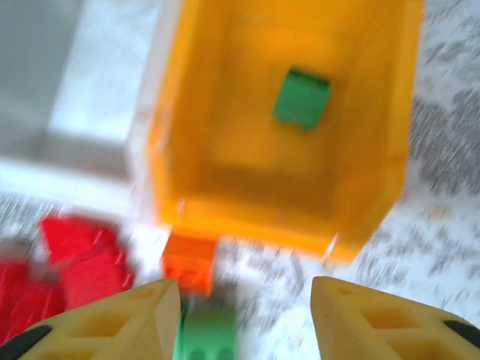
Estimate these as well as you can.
**Sweeping the gripper from the image's left edge toward its right edge, which object does it meet first, the single green lego at column 301, row 97 or the orange lego at column 190, row 265?
A) the single green lego
B) the orange lego**
B)

**In a frame centered on the single green lego at column 301, row 97 with image x pointing right, is the x coordinate of the orange lego at column 190, row 265 positive or negative?
A) positive
B) negative**
B)

